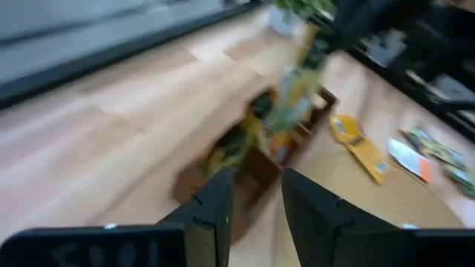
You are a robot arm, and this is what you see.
The scene depth at the wooden tray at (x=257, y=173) is 27.2 cm.
